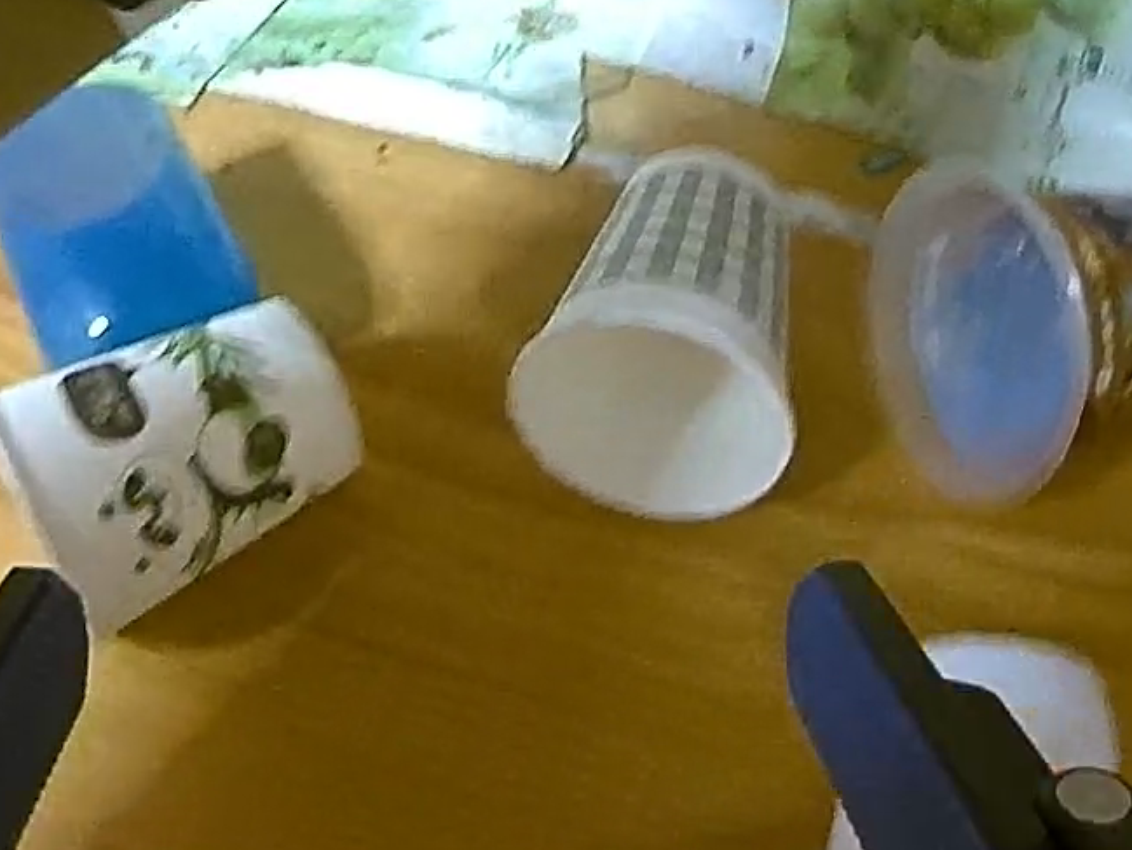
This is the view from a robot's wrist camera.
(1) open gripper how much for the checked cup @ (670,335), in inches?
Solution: 2.5 inches
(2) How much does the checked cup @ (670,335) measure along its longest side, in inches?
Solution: 3.9 inches
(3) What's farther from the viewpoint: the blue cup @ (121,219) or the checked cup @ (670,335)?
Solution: The blue cup
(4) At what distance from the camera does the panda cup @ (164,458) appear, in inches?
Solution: 9.5 inches
